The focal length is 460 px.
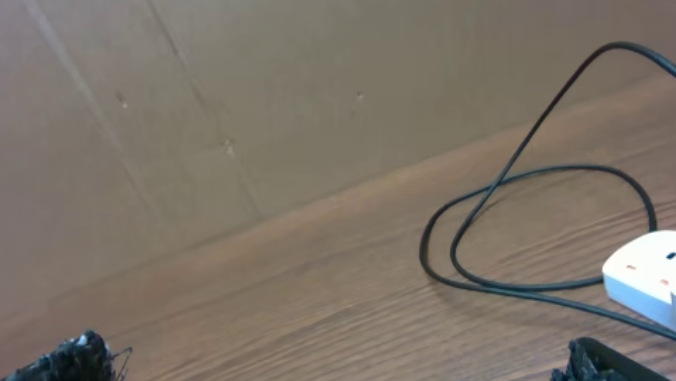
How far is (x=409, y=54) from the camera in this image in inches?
22.81

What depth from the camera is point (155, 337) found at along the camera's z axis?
19.81 inches

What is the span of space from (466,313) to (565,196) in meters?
0.167

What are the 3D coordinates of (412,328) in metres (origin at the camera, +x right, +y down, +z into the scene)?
(0.059, 0.109, 0.361)

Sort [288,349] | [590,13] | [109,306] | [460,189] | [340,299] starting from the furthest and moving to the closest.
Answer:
[109,306] > [590,13] > [460,189] > [340,299] > [288,349]

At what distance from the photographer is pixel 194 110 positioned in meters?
0.613

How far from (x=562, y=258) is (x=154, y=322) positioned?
442 millimetres

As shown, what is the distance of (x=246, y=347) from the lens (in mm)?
425

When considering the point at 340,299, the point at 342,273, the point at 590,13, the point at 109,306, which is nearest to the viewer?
the point at 340,299

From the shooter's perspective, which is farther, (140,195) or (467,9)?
(140,195)

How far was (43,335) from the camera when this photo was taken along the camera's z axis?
631 millimetres

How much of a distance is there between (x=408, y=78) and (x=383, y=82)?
3.3 centimetres

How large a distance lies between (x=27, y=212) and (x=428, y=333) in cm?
62.3

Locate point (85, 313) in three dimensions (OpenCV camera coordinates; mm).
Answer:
(-350, 171, 636)

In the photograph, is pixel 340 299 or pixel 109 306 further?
pixel 109 306

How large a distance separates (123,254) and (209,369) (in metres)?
0.358

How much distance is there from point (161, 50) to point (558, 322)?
0.536 m

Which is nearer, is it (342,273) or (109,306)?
(342,273)

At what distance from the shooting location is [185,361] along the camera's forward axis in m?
0.444

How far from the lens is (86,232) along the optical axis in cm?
68.6

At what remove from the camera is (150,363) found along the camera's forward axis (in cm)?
46.7

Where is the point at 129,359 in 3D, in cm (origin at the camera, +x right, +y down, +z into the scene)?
(-22.2, 18.0, 48.8)

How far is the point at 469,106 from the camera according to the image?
0.605 m
